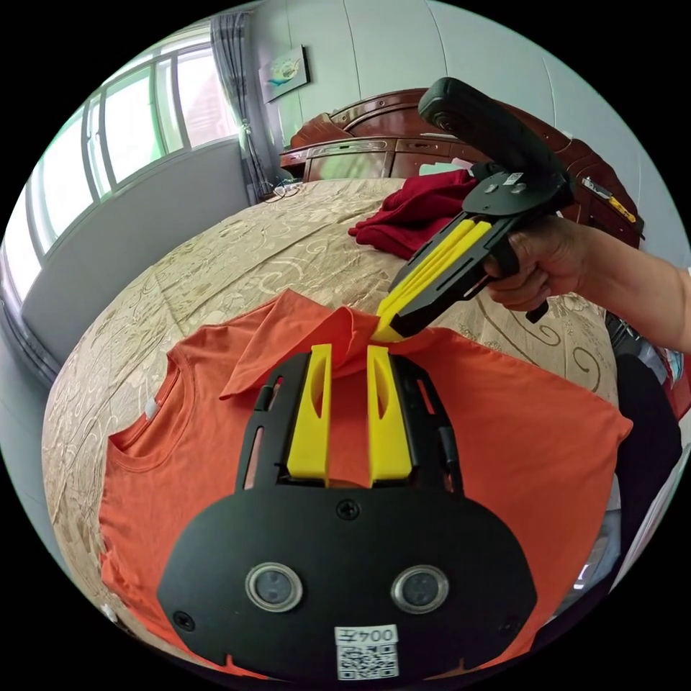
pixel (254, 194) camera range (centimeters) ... 165.5
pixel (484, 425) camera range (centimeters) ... 21.6
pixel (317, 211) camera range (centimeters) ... 80.1
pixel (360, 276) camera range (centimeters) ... 43.6
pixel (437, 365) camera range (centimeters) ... 27.8
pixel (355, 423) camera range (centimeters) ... 23.9
